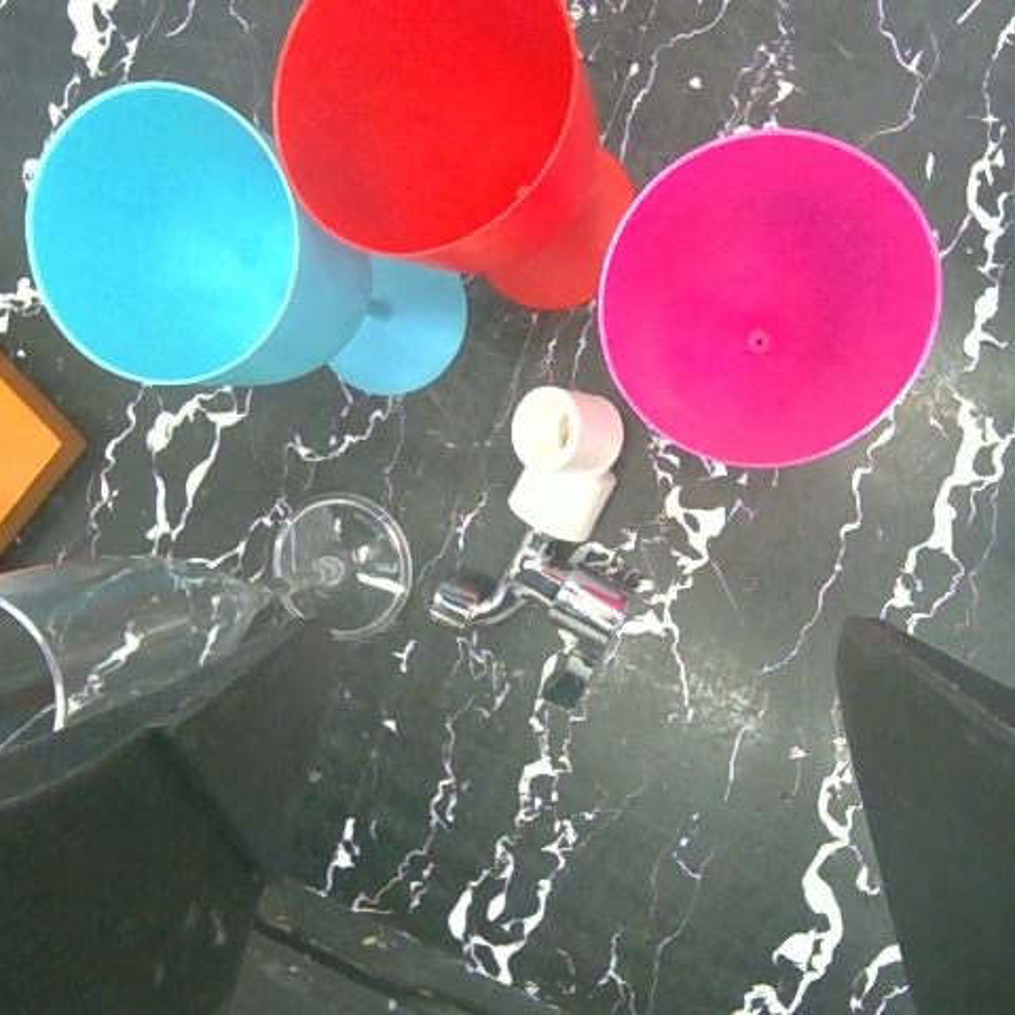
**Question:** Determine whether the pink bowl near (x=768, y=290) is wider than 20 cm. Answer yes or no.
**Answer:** no

